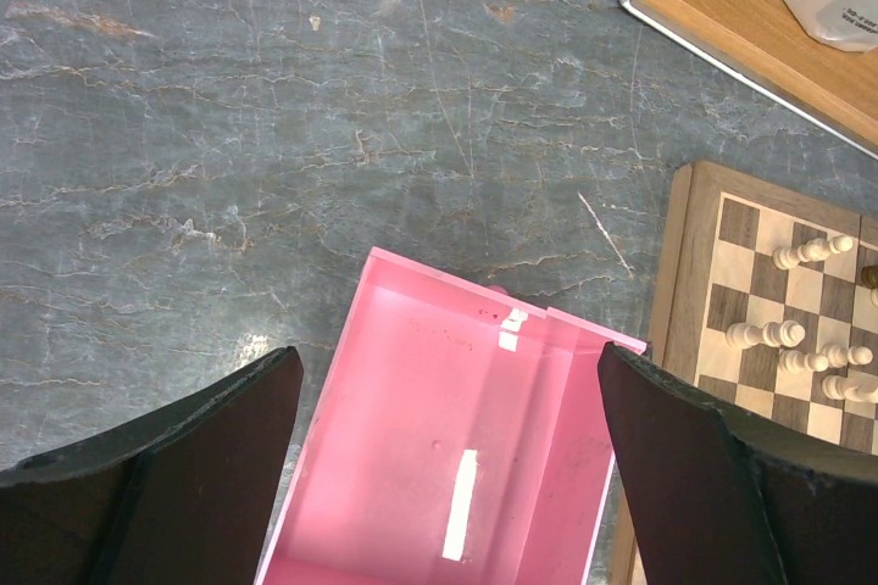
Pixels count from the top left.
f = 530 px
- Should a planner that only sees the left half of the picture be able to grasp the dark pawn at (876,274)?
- no
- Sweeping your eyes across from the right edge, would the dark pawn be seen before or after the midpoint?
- before
